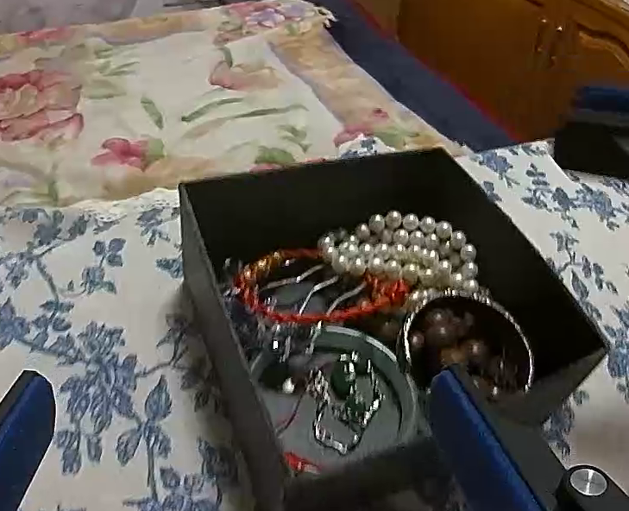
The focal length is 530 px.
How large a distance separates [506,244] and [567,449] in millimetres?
94

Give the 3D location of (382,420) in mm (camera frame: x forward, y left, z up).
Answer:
(202, -28, -65)

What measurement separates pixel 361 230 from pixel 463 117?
32.65 inches

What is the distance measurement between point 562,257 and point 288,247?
16.8 centimetres

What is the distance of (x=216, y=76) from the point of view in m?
0.997

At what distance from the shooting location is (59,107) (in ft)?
2.817

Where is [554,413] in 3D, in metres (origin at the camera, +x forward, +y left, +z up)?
(0.216, -0.110, -0.071)

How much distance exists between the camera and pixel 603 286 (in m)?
0.281

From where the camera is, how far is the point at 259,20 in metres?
1.213

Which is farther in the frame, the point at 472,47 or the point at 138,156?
the point at 472,47

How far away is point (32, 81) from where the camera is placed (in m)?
0.918

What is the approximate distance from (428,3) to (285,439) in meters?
1.806

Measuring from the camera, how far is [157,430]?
0.617 feet

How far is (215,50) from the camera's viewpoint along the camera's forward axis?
3.552 feet

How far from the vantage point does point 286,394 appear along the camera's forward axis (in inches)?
8.10

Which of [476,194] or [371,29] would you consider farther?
[371,29]

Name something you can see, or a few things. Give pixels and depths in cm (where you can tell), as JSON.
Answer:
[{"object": "pearl necklace", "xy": [405, 245]}, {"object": "wooden cabinet", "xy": [547, 42], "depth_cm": 132.6}, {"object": "black open box", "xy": [521, 267], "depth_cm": 21.2}, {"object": "floral cover", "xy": [72, 111], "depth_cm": 85.4}, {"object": "red cord bracelet", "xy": [297, 284]}, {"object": "green bangle", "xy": [366, 387]}]

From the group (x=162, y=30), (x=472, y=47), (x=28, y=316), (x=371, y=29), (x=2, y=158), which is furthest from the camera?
(x=472, y=47)
